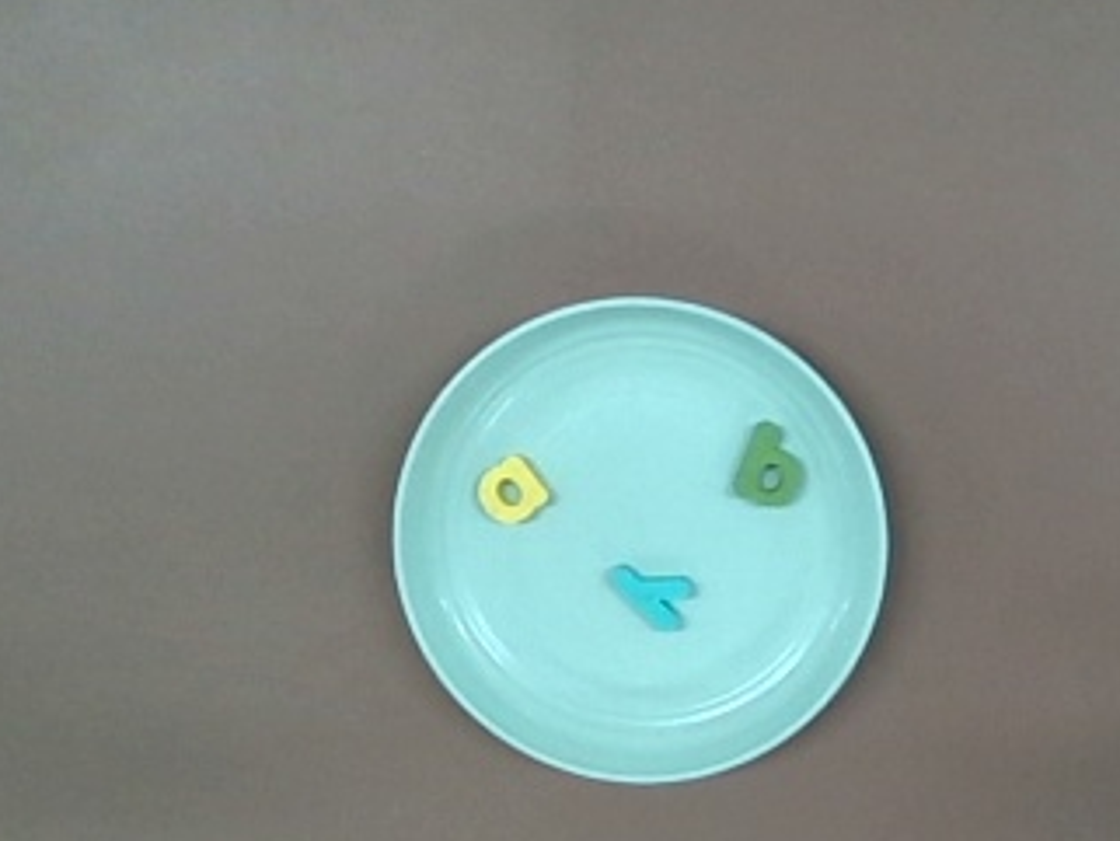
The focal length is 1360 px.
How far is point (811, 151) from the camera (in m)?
0.53
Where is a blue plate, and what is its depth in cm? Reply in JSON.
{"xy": [636, 511], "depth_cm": 55.7}
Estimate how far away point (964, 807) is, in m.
0.58
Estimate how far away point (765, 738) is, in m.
0.56
